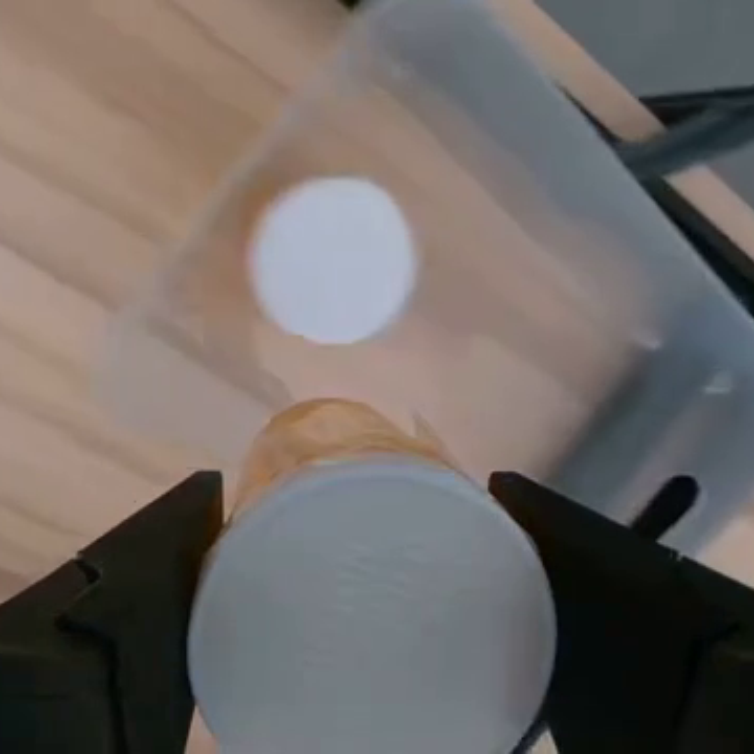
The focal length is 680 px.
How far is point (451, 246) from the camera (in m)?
0.262
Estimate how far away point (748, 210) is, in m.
0.276
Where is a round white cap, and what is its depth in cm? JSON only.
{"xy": [334, 262], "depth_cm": 18.4}
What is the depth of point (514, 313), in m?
0.274
